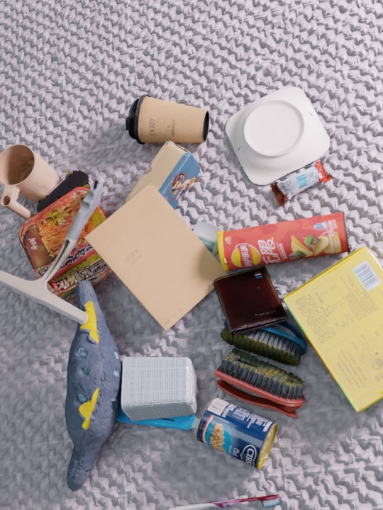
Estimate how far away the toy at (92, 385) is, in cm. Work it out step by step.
Opposite edges: (87, 280), (74, 490)
Real span parallel to the image plane ≈ 34.6 cm
Span in pixels = √((87 − 74)² + (490 − 280)²) = 210 px
Focal length ≈ 650 px
Depth = focal length × real span ÷ span in pixels = 650 × 34.6 ÷ 210 = 107.1 cm
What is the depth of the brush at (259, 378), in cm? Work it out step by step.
Opposite edges: (220, 365), (303, 404)
Real span parallel to the image plane ≈ 14.8 cm
Span in pixels = √((303 − 220)² + (404 − 365)²) = 92 px
Depth = focal length × real span ÷ span in pixels = 650 × 14.8 ÷ 92 = 104.6 cm
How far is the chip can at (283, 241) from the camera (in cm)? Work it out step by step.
Opposite edges: (217, 252), (346, 232)
Real span parallel to the image plane ≈ 21.9 cm
Span in pixels = √((346 − 217)² + (252 − 232)²) = 131 px
Depth = focal length × real span ÷ span in pixels = 650 × 21.9 ÷ 131 = 108.7 cm
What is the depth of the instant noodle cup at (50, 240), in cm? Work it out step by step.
Opposite edges: (30, 264), (107, 215)
Real span parallel to the image plane ≈ 16.7 cm
Span in pixels = √((107 − 30)² + (264 − 215)²) = 91 px
Depth = focal length × real span ÷ span in pixels = 650 × 16.7 ÷ 91 = 119.3 cm
